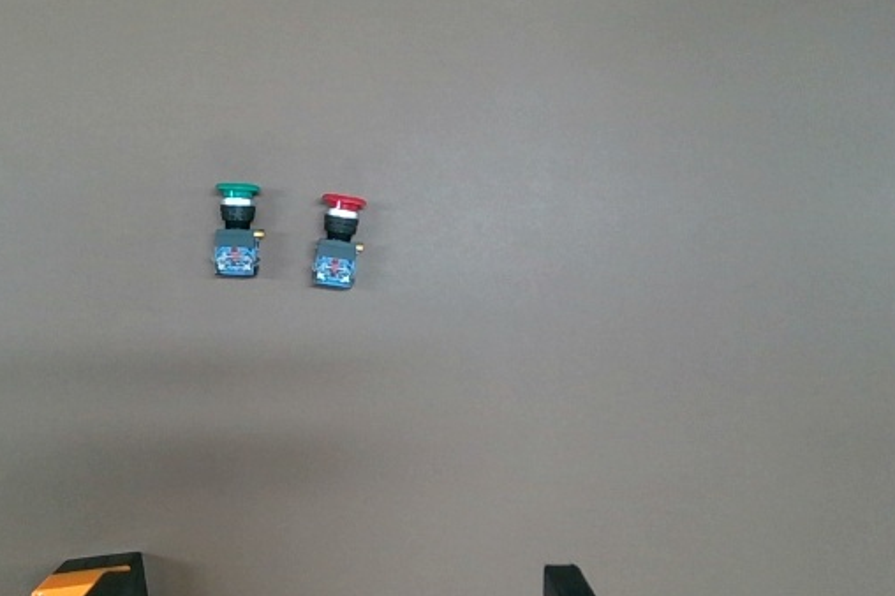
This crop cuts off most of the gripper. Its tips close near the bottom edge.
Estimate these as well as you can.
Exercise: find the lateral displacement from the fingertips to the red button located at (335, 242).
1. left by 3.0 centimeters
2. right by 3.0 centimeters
1
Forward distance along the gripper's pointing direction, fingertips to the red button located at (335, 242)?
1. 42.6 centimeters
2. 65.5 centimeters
1
